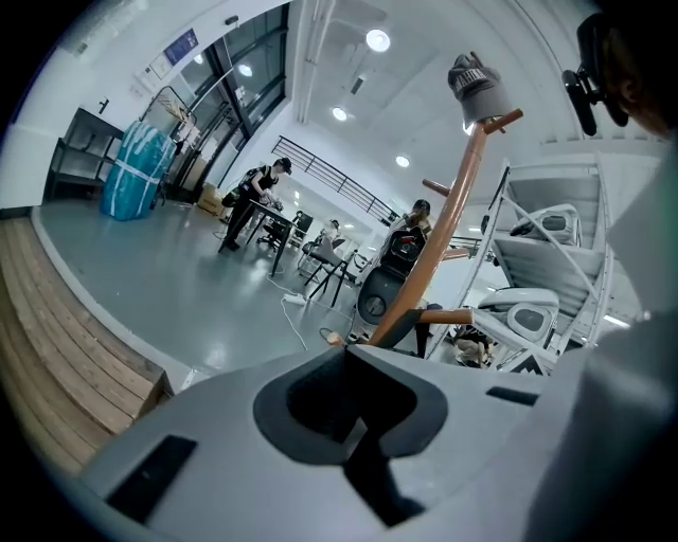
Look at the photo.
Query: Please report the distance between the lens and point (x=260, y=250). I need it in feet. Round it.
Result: 9 feet
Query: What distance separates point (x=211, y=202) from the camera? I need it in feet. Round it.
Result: 10 feet
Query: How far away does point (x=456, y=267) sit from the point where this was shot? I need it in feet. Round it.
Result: 14 feet
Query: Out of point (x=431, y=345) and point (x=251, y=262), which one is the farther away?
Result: Point (x=251, y=262)
